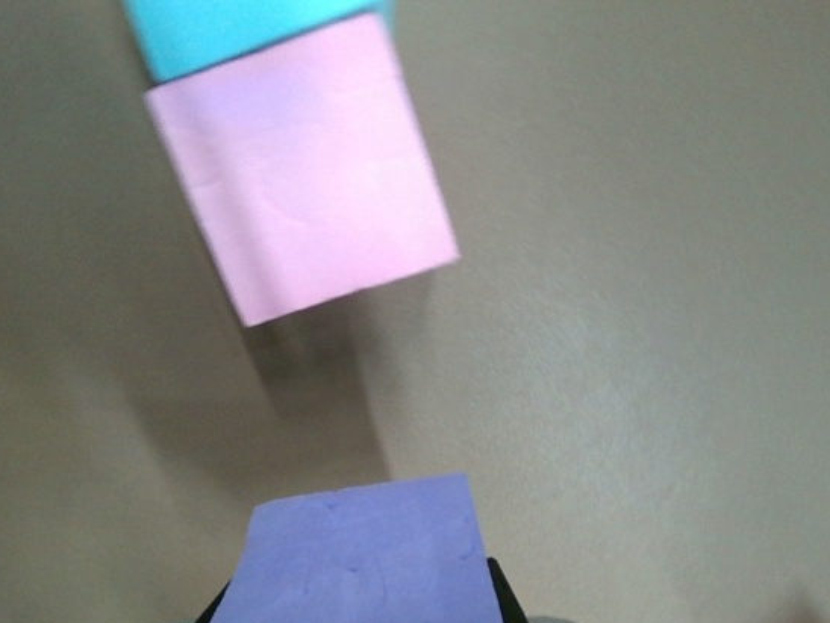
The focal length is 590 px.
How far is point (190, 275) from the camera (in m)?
0.204
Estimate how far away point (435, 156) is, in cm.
20.0
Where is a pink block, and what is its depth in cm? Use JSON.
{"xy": [294, 143], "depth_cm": 14.5}
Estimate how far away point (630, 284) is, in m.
0.215
